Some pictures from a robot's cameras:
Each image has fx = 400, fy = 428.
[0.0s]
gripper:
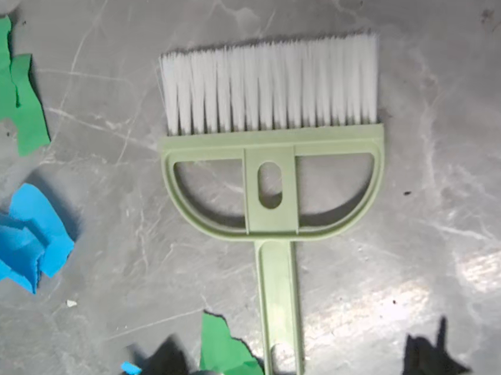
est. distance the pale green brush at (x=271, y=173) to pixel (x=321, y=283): 6 centimetres.
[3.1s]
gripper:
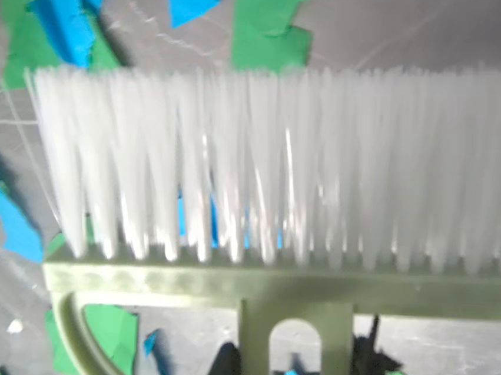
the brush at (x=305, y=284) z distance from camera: 8 centimetres.
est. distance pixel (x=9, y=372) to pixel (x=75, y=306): 27 centimetres.
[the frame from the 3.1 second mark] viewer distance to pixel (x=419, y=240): 8 centimetres.
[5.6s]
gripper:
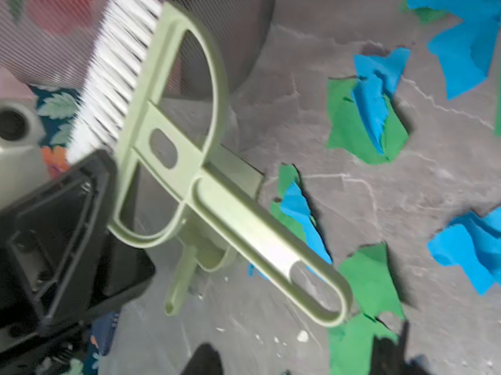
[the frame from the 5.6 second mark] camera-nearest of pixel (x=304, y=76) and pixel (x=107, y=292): Pixel (x=107, y=292).
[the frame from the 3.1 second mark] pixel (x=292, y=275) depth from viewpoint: 8 centimetres.
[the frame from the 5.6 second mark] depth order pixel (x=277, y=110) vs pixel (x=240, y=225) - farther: Pixel (x=277, y=110).
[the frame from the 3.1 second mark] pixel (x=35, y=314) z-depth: 29 centimetres.
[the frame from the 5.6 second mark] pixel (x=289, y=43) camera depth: 38 centimetres.
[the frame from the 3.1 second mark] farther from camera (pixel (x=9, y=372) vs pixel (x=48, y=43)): Pixel (x=9, y=372).
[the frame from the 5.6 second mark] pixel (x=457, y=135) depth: 25 centimetres.
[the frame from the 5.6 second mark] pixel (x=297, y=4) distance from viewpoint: 37 centimetres.
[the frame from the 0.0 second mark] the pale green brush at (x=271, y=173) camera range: 19 centimetres.
